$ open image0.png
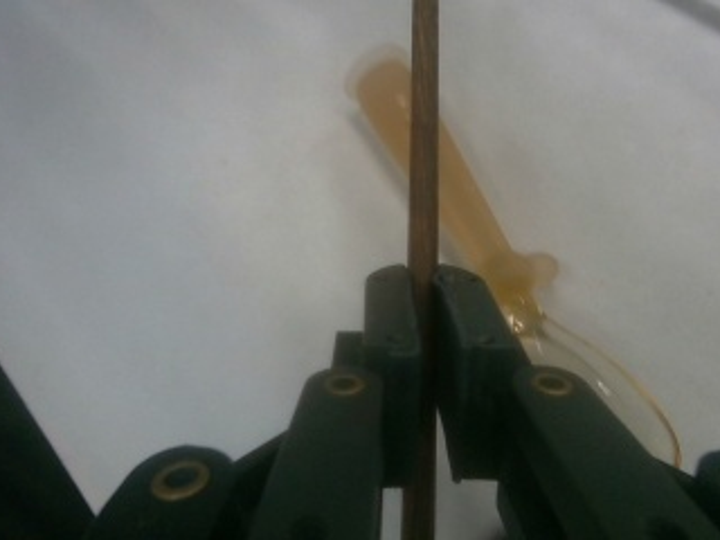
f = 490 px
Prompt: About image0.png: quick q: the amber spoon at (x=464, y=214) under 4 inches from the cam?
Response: No

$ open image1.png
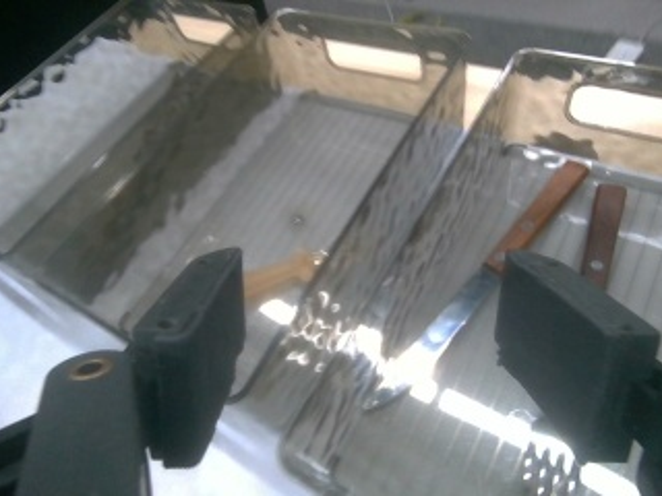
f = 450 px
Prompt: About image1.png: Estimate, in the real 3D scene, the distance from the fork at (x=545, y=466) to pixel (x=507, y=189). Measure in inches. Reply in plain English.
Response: The Euclidean distance from the fork at (x=545, y=466) to pixel (x=507, y=189) measures 6.8 inches.

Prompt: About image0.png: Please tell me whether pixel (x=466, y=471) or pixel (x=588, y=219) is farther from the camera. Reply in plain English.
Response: Comparing pixel (x=466, y=471) with pixel (x=588, y=219), the object at greater depth is pixel (x=588, y=219).

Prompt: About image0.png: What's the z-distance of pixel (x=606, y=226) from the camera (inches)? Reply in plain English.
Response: Measured from the camera, pixel (x=606, y=226) is 5.2 inches away.

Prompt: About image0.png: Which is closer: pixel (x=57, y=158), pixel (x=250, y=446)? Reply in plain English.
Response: From the camera's viewpoint, the closer of pixel (x=57, y=158) and pixel (x=250, y=446) is pixel (x=250, y=446).

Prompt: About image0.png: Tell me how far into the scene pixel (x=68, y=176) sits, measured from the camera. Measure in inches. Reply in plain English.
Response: Pixel (x=68, y=176) lies at roughly 6.4 inches from the camera.

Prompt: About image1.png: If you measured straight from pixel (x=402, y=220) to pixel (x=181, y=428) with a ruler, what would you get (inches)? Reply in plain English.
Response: The real-world distance between pixel (x=402, y=220) and pixel (x=181, y=428) is approximately 9.2 inches.

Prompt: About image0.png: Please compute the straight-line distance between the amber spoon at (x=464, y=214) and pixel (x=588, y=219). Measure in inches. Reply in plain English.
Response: Going straight from the amber spoon at (x=464, y=214) to pixel (x=588, y=219) covers 1.4 inches.

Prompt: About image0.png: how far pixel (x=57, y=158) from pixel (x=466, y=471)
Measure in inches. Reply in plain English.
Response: distance from pixel (x=57, y=158) to pixel (x=466, y=471) is roughly 6.4 inches

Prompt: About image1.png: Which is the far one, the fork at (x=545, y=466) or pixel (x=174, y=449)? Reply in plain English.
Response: Given the fork at (x=545, y=466) and pixel (x=174, y=449), the farther one from the lens is the fork at (x=545, y=466).

